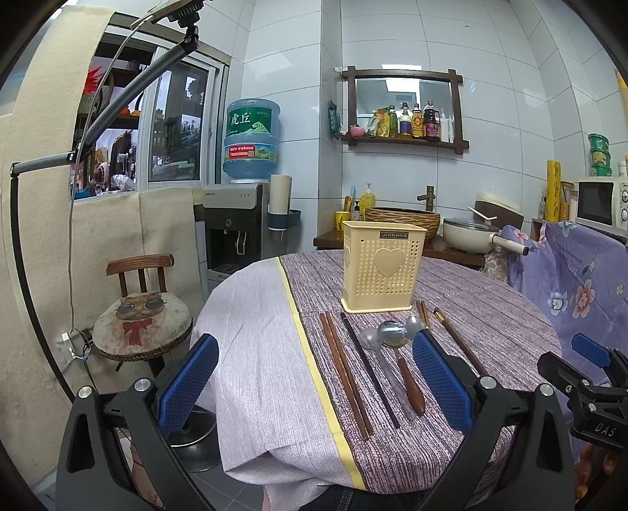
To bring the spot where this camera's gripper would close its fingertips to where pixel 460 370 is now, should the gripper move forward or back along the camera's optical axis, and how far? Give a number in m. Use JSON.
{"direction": "back", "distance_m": 0.058}

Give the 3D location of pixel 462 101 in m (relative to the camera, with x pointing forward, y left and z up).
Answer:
(1.011, -0.906, 0.996)

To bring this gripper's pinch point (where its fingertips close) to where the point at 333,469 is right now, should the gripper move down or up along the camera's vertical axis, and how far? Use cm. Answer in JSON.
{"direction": "down", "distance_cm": 14.2}

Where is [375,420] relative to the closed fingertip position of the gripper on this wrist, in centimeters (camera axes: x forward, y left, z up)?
(6.6, -6.0, -12.0)

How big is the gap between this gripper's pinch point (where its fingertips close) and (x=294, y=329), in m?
0.244

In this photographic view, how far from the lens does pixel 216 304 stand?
432mm

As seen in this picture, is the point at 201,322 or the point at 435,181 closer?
the point at 201,322

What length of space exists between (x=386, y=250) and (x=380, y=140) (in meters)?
1.125

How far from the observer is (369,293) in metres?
0.412

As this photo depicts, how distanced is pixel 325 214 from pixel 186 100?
3.200 ft

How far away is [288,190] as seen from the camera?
0.969 metres

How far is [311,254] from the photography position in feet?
2.610

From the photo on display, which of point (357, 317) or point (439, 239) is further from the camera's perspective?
point (439, 239)

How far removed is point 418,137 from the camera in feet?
3.720

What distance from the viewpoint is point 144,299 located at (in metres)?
0.630

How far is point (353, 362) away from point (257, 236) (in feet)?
2.586

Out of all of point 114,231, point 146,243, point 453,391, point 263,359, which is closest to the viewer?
point 453,391

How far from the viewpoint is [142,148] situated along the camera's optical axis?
0.697m

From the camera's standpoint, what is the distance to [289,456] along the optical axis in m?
0.162

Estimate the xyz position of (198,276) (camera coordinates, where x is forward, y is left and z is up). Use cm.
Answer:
(108.8, 57.3, -6.1)

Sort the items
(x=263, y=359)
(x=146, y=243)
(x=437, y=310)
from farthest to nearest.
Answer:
(x=146, y=243) > (x=437, y=310) > (x=263, y=359)

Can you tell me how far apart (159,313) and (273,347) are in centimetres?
45.5

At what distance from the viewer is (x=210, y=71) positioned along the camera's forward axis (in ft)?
2.864

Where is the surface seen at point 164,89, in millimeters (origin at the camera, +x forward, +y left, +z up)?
(727, 696, 808)

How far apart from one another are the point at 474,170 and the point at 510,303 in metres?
1.065

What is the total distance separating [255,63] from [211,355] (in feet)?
5.128

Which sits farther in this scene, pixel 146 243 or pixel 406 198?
pixel 406 198
